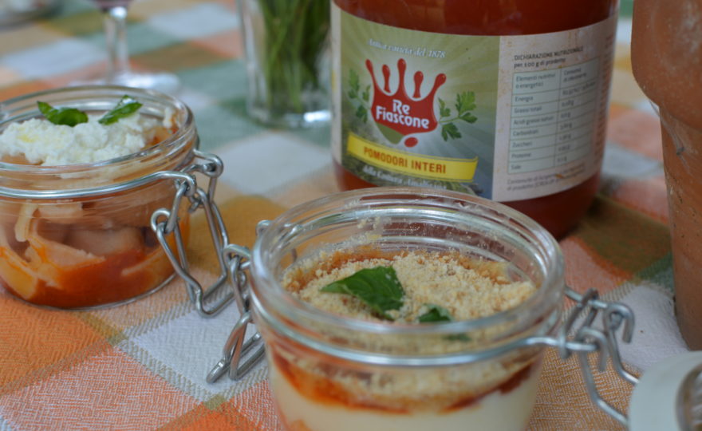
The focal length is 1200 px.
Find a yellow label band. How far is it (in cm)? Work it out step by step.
Pixel: (412, 162)
Opposite edges: (346, 149), (474, 175)
Size in the image = √((474 − 346)² + (175 − 149)²) = 131 px
True size ≈ 4.9 cm
Distance from the camera = focal length × true size / size in the image = 1200 × 4.9 / 131 = 44.9 cm
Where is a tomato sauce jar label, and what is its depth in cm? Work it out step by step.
Pixel: (471, 108)
Opposite edges: (334, 100), (605, 112)
Size in the image = √((605 − 334)² + (112 − 100)²) = 271 px
True size ≈ 10.0 cm
Distance from the camera = focal length × true size / size in the image = 1200 × 10.0 / 271 = 44.3 cm
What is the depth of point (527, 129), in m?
0.439
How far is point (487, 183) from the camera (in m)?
0.447
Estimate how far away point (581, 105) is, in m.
0.446
